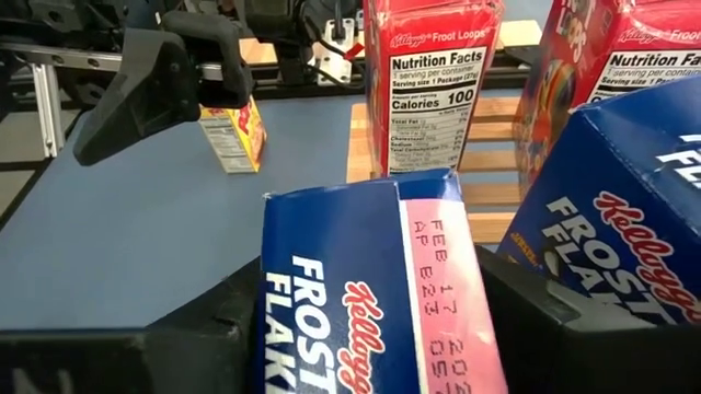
1. Locate a blue cereal box and estimate the distance from the camera (cm).
column 367, row 296, 6.0 cm
2. Measure the straight-line distance from the spot at pixel column 154, row 148 to the spot at pixel column 140, row 96.
My estimate is 38.2 cm.
3. Give an estimate of the distance between the spot at pixel column 505, row 276 and the spot at pixel column 199, row 127.
55.2 cm or so.
